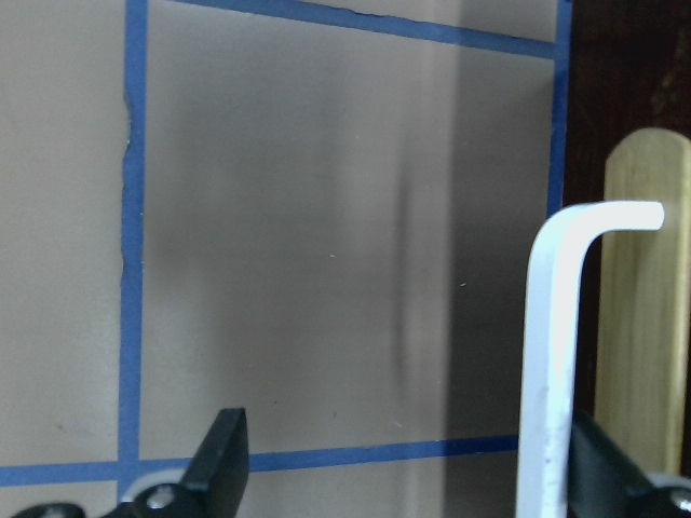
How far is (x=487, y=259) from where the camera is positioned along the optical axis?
29.6cm

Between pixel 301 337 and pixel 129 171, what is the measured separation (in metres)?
0.120

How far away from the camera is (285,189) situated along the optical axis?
263 millimetres

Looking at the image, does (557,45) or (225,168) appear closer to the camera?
(225,168)

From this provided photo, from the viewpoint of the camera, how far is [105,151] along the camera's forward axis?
0.784ft

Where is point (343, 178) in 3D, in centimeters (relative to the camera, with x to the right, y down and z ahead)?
(-0.2, -4.5, 27.1)

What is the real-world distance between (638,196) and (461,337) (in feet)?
0.497

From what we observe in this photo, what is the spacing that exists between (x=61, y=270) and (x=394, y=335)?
17.2 cm

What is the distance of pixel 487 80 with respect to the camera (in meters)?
0.291

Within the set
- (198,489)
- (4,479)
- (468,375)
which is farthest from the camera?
(468,375)

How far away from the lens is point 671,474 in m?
0.144

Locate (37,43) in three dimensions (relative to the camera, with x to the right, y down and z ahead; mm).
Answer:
(-143, -100, 229)

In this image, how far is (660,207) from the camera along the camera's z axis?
0.152 meters

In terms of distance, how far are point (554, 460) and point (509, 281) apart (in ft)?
0.578

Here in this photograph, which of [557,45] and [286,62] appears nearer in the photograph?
[286,62]

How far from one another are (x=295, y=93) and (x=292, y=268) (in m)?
0.092

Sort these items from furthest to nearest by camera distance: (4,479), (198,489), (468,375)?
(468,375)
(4,479)
(198,489)

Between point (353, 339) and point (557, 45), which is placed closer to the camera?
point (353, 339)

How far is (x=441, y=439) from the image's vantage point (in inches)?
11.56

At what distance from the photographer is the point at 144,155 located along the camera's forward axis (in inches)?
9.59

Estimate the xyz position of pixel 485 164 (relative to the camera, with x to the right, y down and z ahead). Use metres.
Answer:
(0.080, -0.056, 0.293)

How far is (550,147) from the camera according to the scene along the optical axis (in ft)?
0.996

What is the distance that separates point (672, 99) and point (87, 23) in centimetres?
27.7
